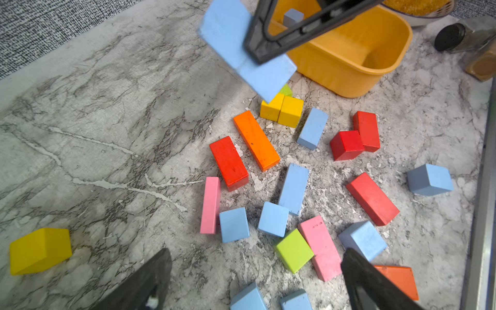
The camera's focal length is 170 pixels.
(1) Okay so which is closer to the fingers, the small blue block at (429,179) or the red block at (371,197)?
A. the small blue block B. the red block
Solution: B.
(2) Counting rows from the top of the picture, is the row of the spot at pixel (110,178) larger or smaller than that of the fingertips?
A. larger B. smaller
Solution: B.
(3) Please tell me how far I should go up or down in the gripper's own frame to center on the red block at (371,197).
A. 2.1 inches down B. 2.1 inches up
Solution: A.
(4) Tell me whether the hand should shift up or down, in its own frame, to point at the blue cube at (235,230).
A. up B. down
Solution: B.
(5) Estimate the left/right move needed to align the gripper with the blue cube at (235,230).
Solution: 0.8 inches left
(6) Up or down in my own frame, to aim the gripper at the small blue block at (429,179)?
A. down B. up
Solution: A.
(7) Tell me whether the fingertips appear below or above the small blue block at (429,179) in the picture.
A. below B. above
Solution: A.
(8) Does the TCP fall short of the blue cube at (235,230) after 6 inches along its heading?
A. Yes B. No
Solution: B.
